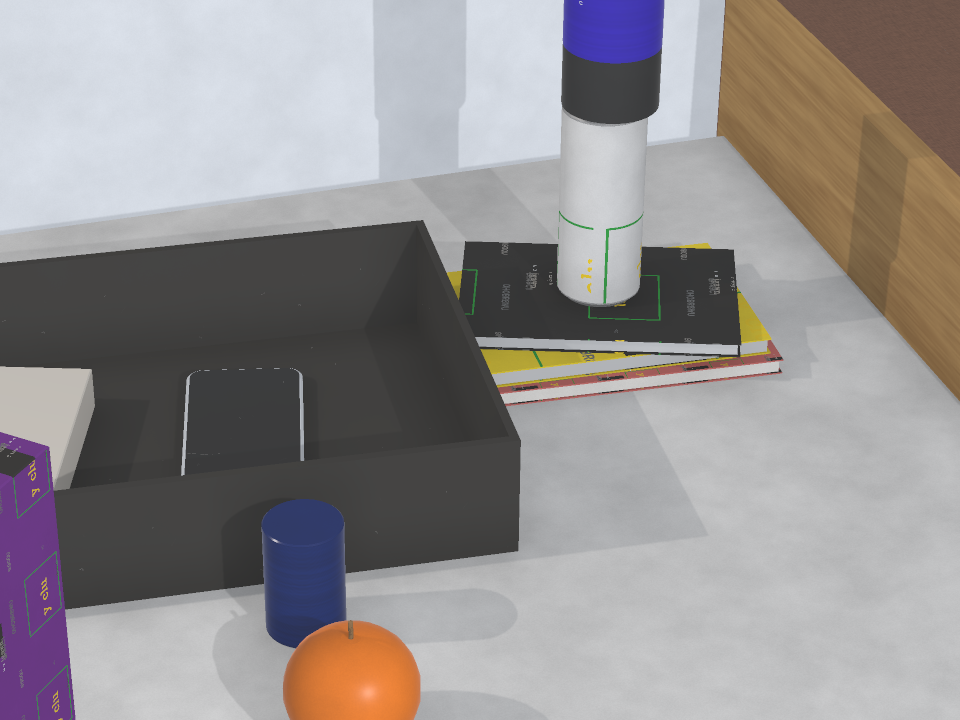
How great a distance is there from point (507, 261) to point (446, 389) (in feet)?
0.41

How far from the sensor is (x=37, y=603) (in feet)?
3.85

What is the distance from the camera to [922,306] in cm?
159.0

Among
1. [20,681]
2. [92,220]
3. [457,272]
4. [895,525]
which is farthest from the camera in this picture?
[92,220]

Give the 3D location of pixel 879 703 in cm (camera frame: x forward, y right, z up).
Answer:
(130.9, 20.8, -17.9)

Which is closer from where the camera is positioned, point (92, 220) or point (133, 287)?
point (133, 287)

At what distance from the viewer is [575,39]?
4.906 feet

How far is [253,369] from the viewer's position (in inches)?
61.51

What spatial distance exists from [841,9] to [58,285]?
2.48m

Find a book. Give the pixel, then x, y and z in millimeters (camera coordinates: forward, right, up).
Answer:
(648, 323), at (1575, 106, 23)

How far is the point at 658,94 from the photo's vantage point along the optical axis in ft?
5.00

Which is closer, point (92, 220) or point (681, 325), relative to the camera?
point (681, 325)

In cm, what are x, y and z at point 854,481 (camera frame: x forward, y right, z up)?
(148.3, 22.1, -7.2)

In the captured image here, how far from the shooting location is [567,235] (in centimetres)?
157.2

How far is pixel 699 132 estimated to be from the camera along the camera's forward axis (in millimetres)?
1934

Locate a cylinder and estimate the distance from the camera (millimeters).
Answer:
[303, 569], 1315 millimeters

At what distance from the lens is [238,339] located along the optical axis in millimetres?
1605

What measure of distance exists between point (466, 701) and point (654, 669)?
10.3 cm

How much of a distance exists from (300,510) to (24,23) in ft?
1.77
